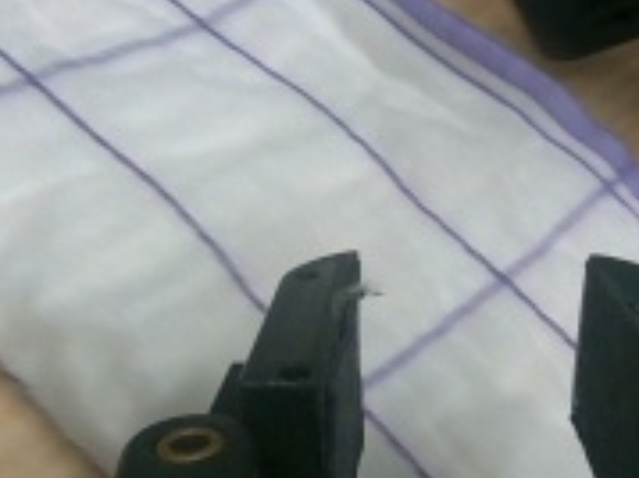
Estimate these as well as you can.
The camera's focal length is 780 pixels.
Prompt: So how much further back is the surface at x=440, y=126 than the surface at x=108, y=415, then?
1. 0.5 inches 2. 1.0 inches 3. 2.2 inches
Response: 3

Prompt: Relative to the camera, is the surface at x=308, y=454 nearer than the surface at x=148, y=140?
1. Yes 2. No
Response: 1

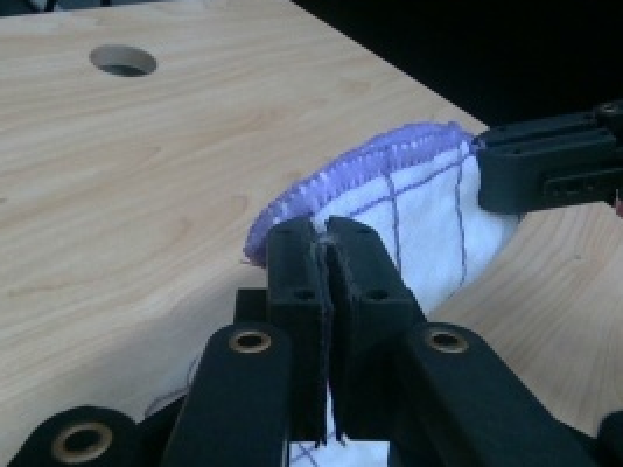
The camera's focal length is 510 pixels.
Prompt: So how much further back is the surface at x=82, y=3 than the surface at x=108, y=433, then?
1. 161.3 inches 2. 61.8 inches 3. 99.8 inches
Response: 2

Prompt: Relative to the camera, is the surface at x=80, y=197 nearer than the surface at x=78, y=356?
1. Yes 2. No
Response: 2

